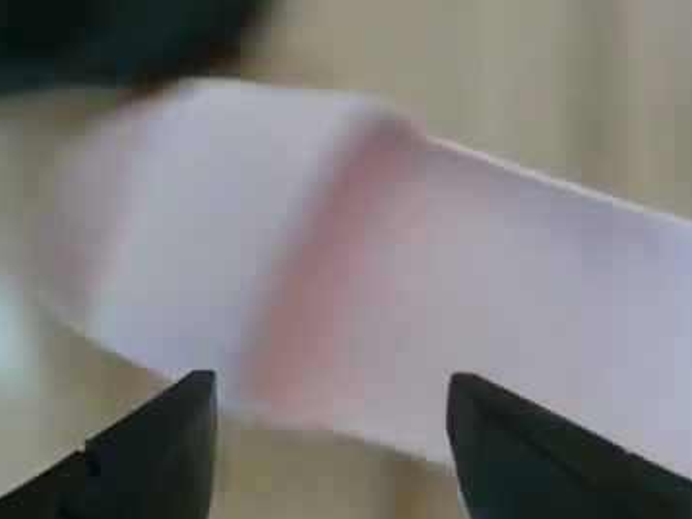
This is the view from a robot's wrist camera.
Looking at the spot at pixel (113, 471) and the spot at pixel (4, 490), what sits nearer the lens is the spot at pixel (113, 471).
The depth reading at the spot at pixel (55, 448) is 9.3in.
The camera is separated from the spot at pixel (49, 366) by 9.7in.
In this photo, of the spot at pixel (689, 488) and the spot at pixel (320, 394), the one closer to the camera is the spot at pixel (689, 488).
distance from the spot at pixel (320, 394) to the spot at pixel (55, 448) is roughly 4.7in
